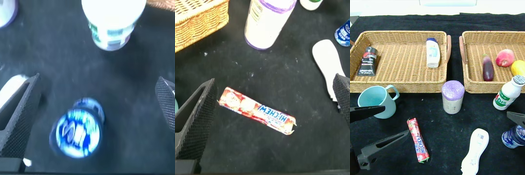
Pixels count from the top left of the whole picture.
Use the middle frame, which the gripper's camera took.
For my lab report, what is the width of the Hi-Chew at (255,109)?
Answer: About 1 inch.
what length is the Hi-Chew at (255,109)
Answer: 5 inches end to end.
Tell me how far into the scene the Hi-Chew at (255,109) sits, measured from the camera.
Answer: Maybe 10 inches.
